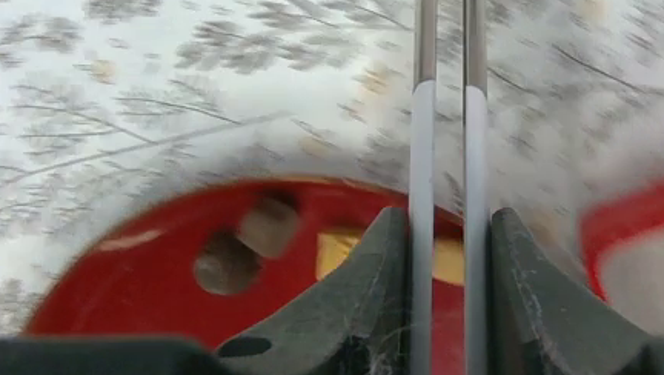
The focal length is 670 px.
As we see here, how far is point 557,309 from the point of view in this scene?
3.33 inches

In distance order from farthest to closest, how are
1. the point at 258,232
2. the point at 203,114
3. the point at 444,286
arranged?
the point at 203,114, the point at 258,232, the point at 444,286

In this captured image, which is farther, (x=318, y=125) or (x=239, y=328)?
(x=239, y=328)

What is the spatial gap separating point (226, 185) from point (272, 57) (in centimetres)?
6.1

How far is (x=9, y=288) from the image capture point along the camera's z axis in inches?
14.30

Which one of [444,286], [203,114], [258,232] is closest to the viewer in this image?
[444,286]

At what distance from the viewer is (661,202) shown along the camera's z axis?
0.24 meters

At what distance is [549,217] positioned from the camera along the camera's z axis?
281 mm

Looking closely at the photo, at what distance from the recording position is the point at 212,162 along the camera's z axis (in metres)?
0.32

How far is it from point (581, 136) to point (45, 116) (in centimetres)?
25.3

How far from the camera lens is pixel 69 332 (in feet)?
1.14

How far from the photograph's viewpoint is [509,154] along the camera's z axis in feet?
0.93

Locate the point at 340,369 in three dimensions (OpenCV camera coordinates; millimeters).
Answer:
(1, 19, 73)

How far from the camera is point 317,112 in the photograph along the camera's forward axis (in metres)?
0.30

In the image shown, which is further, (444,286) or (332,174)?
(332,174)

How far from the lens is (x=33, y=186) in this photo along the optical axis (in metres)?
0.35

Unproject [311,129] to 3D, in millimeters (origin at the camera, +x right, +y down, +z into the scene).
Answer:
(-8, -26, 307)

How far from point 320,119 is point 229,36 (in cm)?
5.7

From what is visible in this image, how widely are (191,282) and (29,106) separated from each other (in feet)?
0.38

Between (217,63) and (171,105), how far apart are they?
30 mm

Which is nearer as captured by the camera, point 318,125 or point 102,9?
point 318,125

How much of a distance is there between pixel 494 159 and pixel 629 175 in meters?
0.06

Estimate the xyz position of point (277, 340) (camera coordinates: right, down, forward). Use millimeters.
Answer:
(-6, 17, 80)
